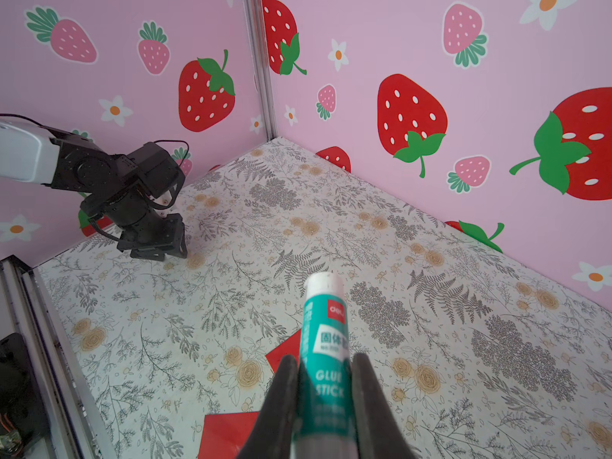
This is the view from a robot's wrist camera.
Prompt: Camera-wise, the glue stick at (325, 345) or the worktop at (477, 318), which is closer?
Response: The glue stick

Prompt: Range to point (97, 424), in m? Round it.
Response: 0.39 m

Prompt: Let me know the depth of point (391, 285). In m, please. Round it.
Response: 0.50 m

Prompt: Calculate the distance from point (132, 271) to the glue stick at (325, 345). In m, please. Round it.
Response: 0.60 m

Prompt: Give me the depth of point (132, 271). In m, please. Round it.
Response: 0.56 m

